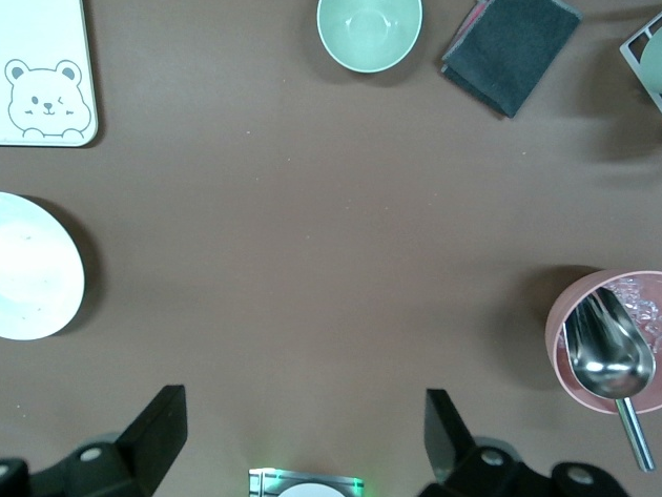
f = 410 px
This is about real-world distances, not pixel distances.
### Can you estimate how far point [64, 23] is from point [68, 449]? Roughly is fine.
67 cm

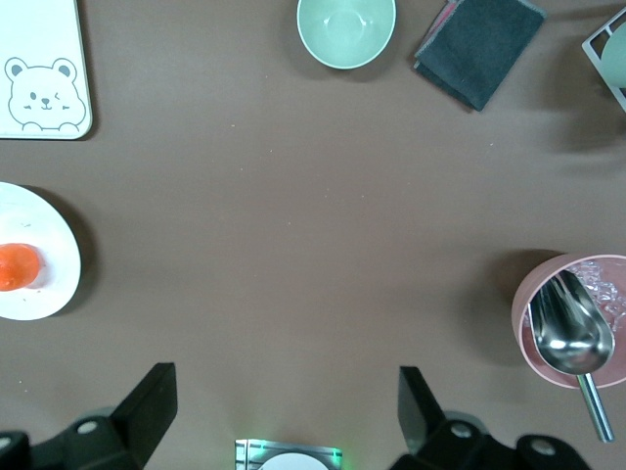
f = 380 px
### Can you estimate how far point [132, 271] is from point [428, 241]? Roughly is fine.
47 cm

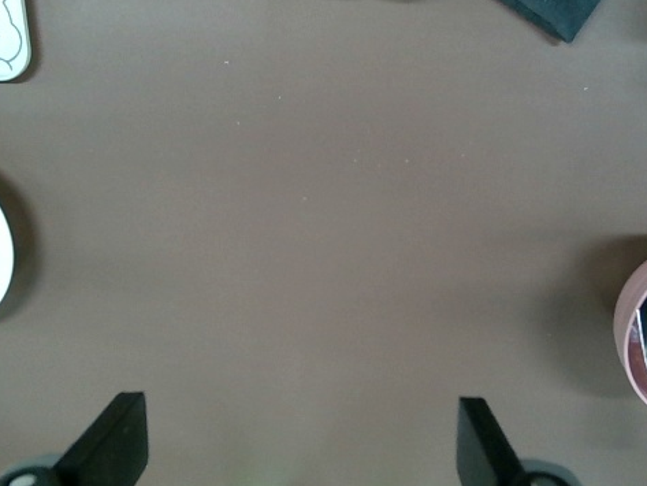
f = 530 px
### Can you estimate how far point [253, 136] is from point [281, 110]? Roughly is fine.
4 cm

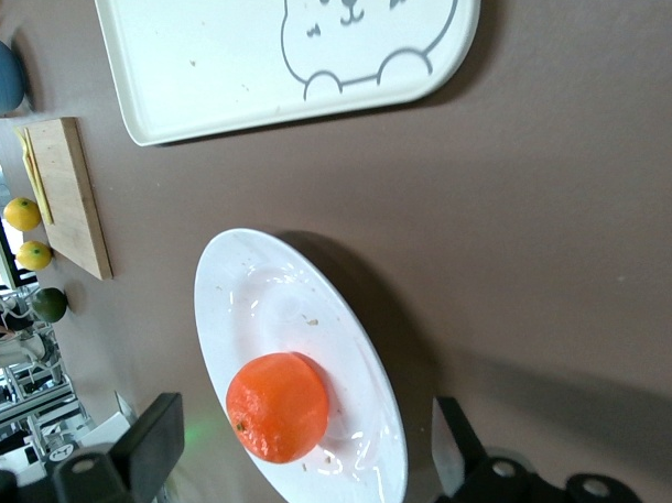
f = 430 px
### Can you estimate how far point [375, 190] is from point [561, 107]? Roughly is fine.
10 cm

